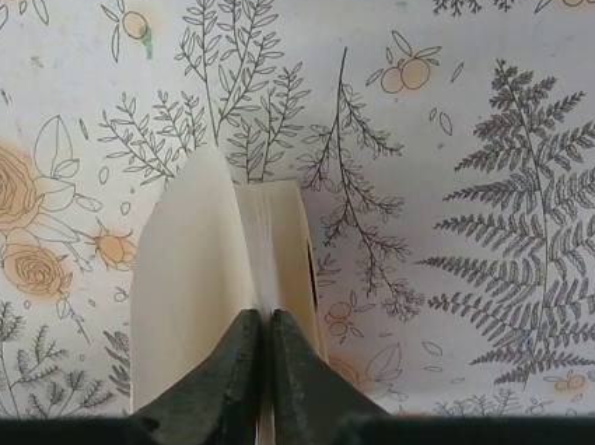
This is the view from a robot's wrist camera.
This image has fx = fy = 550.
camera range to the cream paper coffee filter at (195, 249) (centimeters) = 18.7
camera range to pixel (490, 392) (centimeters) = 27.1
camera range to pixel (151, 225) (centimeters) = 21.4
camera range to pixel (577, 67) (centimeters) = 19.0
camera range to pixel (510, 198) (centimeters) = 21.5
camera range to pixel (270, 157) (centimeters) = 20.4
